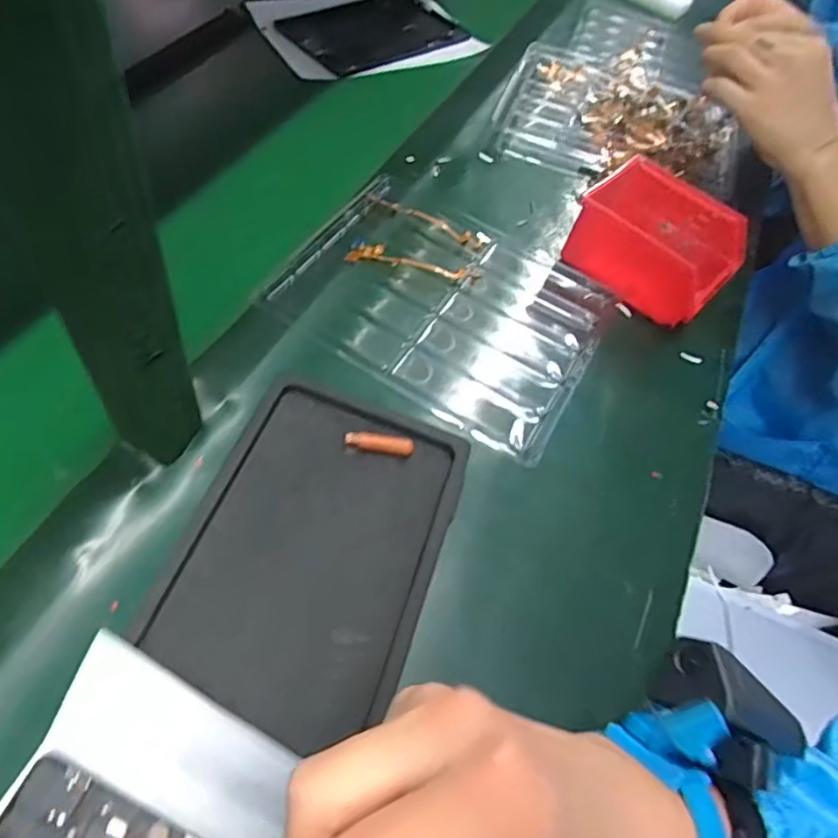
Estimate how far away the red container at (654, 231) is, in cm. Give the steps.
Edge pixels: (582, 195), (727, 281)
Actual size ≈ 16.1 cm
Size in the image = √((727 − 582)² + (281 − 195)²) = 169 px
Focal length ≈ 580 px
Distance = focal length × actual size ÷ size in the image = 580 × 16.1 ÷ 169 = 55.3 cm
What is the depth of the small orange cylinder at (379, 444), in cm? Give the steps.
Edge pixels: (344, 439), (414, 449)
Actual size ≈ 5.2 cm
Size in the image = √((414 − 344)² + (449 − 439)²) = 71 px
Distance = focal length × actual size ÷ size in the image = 580 × 5.2 ÷ 71 = 42.5 cm
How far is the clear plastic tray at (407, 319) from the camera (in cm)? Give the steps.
Edge pixels: (304, 249), (577, 386)
Actual size ≈ 27.8 cm
Size in the image = √((577 − 304)² + (386 − 249)²) = 305 px
Distance = focal length × actual size ÷ size in the image = 580 × 27.8 ÷ 305 = 52.9 cm
